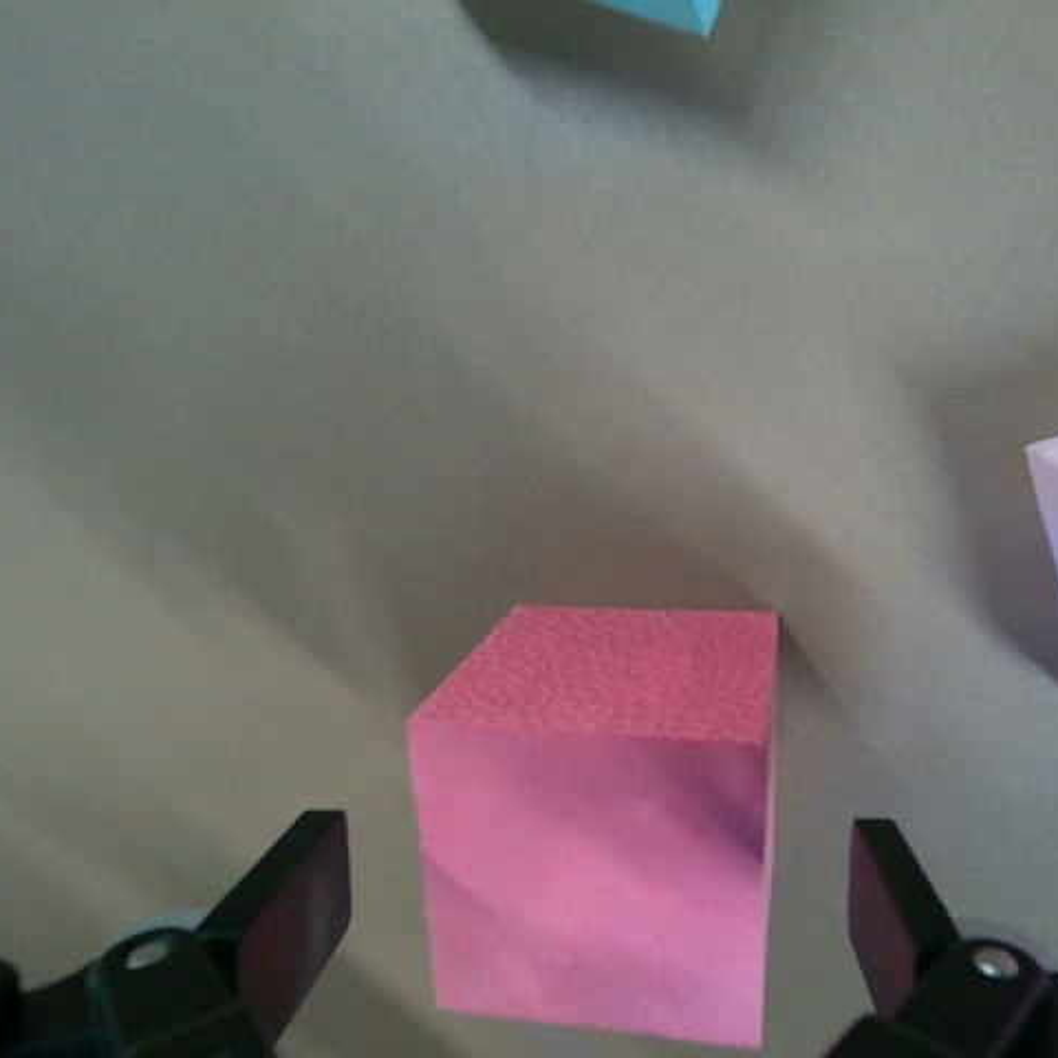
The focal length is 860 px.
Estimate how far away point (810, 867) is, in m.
0.202
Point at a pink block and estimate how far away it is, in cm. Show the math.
Position in the image: (591, 754)
Endpoints: (419, 819), (769, 830)
Size in pixels = sqrt((769 - 419)^2 + (830 - 819)^2) = 350 px
True size: about 5.9 cm
Depth = focal length * true size / size in pixels = 860 * 5.9 / 350 = 14.5 cm
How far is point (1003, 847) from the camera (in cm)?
19.2
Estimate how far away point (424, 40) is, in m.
0.172
